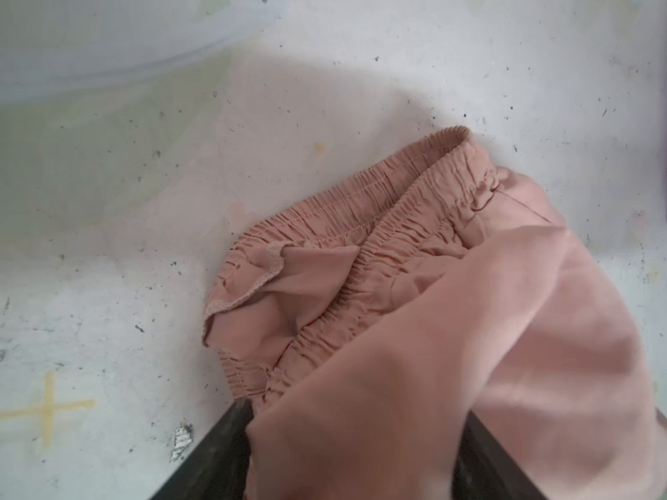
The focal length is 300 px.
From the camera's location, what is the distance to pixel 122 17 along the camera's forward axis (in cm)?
14.7

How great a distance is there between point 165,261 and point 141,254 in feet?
0.035

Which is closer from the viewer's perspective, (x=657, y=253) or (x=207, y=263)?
(x=207, y=263)

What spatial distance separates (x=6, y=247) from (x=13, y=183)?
26mm

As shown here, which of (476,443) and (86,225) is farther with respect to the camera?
(86,225)

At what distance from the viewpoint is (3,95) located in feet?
0.443

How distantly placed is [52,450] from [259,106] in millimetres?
184

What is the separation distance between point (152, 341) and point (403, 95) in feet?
0.663

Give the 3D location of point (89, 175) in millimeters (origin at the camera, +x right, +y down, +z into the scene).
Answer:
(-112, -32, 146)

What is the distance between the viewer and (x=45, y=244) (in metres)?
0.142

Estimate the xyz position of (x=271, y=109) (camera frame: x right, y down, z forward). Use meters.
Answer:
(-0.034, -0.074, 0.173)

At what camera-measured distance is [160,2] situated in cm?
15.2

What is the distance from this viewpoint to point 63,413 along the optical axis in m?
0.148

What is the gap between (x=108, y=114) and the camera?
5.81 inches

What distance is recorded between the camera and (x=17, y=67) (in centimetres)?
13.6

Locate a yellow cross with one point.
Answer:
(47, 407)

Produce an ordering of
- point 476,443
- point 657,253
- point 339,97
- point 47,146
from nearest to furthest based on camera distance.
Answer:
point 476,443 → point 47,146 → point 339,97 → point 657,253

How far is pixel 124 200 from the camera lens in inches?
5.96
